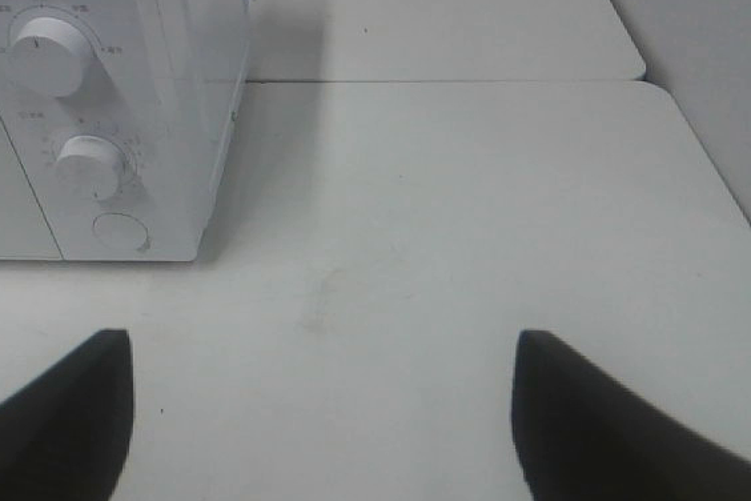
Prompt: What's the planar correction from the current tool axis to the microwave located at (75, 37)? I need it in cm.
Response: Move 11.8cm left and 3.0cm up to align with the microwave.

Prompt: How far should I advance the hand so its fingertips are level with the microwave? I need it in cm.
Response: 23.7cm more.

